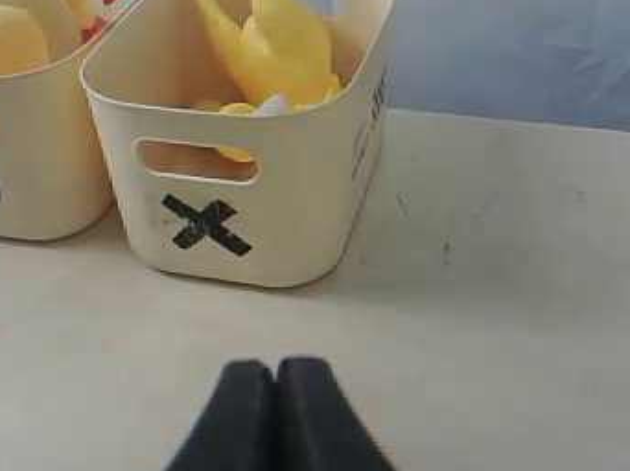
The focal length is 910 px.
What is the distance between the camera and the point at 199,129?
1.687 feet

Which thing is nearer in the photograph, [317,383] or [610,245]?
[317,383]

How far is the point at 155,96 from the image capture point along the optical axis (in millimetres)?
660

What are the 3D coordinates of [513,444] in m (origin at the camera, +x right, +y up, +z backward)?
(0.105, -0.111, -0.498)

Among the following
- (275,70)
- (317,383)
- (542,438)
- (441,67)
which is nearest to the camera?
(317,383)

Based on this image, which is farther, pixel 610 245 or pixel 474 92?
pixel 474 92

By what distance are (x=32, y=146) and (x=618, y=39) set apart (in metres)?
0.523

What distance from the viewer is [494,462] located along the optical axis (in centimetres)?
49.0

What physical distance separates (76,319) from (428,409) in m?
0.232

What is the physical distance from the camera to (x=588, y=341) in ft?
1.816

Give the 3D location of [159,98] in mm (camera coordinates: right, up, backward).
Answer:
(-116, 102, -668)

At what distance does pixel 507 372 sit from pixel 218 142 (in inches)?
8.41

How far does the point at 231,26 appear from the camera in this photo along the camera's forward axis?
680 mm

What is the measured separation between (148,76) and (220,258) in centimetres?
15.4

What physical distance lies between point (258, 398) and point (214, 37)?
61.1 cm

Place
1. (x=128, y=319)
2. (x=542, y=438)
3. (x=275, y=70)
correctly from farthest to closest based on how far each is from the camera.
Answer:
(x=275, y=70) > (x=128, y=319) > (x=542, y=438)

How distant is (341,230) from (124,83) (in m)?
0.179

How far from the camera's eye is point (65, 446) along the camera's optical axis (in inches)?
19.99

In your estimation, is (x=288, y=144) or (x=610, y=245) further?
(x=610, y=245)

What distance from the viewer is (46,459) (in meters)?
0.501

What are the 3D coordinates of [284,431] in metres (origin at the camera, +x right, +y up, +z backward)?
(-0.003, -0.021, -0.097)

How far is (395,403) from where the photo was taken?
1.712 ft

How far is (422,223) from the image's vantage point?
0.650 m
